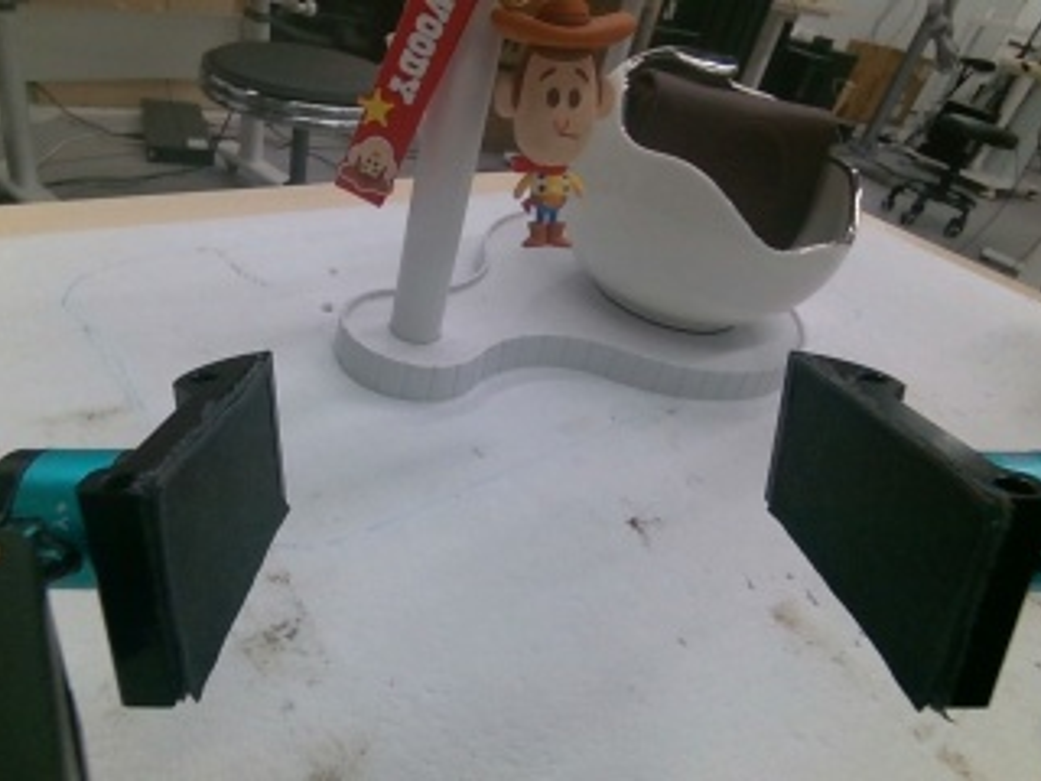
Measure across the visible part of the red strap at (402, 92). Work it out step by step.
True size: about 1.7 cm
Endpoints: (374, 80), (427, 104)
Apparent size = sqrt((427 - 374)^2 + (104 - 80)^2) = 58 px
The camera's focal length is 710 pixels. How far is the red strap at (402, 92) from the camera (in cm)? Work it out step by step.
Distance = focal length * true size / apparent size = 710 * 1.7 / 58 = 20.8 cm
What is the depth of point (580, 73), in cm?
20.5
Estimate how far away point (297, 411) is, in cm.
24.5
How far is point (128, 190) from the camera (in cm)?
178.6
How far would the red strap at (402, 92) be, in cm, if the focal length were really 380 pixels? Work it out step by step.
Distance = focal length * true size / apparent size = 380 * 1.7 / 58 = 11.1 cm
